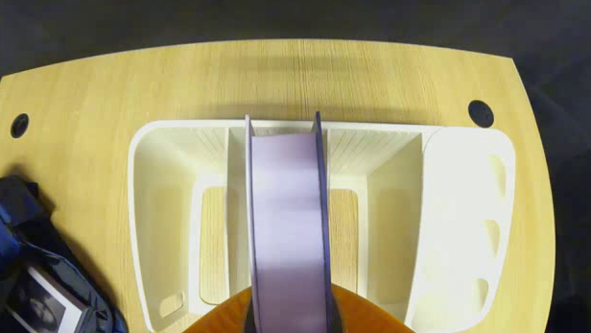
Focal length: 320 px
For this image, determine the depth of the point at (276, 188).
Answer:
about 5.5 inches
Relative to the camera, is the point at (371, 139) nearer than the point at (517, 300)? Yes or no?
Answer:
yes
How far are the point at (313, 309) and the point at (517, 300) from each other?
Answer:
about 19.8 inches
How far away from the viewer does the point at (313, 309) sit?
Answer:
about 4.9 inches
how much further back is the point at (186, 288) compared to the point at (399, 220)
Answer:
about 2.8 inches
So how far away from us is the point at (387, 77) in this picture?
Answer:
about 18.2 inches
